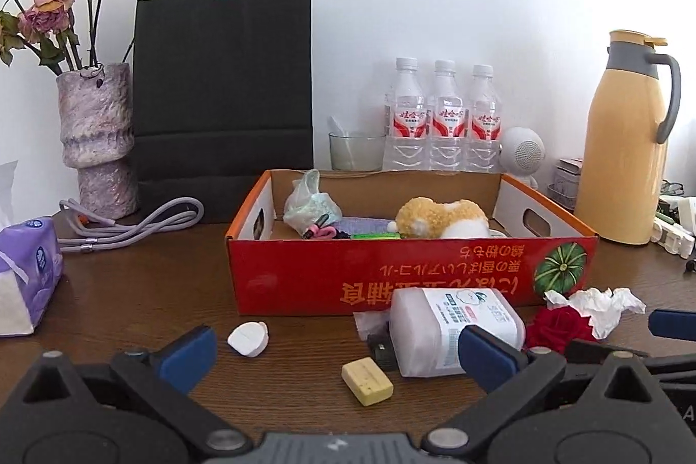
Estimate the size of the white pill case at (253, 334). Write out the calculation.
Actual size ~ 3.0 cm
Endpoints: (236, 352), (265, 323)
Size in pixels = sqrt((265 - 236)**2 + (352 - 323)**2) = 41 px
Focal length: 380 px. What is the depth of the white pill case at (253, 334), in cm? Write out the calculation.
Depth = focal length * actual size / size in pixels = 380 * 3.0 / 41 = 27.8 cm
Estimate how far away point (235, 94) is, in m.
0.453
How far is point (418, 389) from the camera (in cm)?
23.1
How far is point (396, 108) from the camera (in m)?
0.530
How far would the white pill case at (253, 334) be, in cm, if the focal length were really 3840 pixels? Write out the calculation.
Depth = focal length * actual size / size in pixels = 3840 * 3.0 / 41 = 281.0 cm
